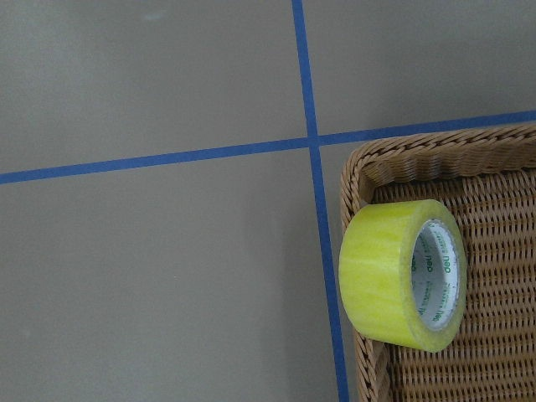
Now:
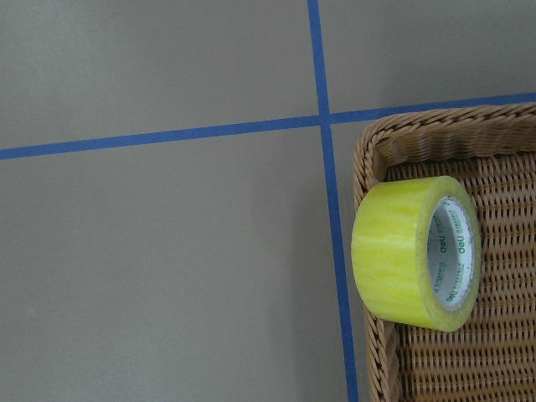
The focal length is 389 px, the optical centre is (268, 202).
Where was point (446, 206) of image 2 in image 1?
[431, 228]
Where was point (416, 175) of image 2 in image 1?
[403, 195]
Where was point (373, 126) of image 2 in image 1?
[358, 151]
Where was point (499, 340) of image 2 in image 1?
[487, 356]
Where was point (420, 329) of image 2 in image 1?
[409, 347]
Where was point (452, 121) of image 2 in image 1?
[436, 144]
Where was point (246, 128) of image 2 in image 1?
[237, 151]
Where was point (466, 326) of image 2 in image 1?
[454, 342]
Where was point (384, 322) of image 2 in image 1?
[373, 341]
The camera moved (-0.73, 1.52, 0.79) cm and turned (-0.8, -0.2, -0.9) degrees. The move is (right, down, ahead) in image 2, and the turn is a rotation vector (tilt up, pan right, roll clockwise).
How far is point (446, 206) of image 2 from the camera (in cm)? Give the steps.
Same point in image 1: (431, 228)
Lens distortion: small
Without the rotation = (431, 228) rotated by (0.8, 0.2, 0.9) degrees = (432, 225)
Shift in y = 225 - 206 = 19 px
Pixels from centre = 225 - 202 = 23 px
Depth = (focal length * move down - pixels from centre * move ahead) / shift = (389 * 1.52 - 23 * 0.79) / 19 = (591.28 - 18.17) / 19 = 573.11 / 19 = 30.2 cm
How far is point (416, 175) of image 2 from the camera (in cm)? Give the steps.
Same point in image 1: (403, 195)
Lens distortion: small
Without the rotation = (403, 195) rotated by (0.8, 0.2, 0.9) degrees = (405, 192)
Shift in y = 192 - 175 = 17 px
Pixels from centre = 192 - 202 = -10 px
Depth = (focal length * move down - pixels from centre * move ahead) / shift = (389 * 1.52 - (-10) * 0.79) / 17 = (591.28 - (-7.9)) / 17 = 599.18 / 17 = 35.2 cm
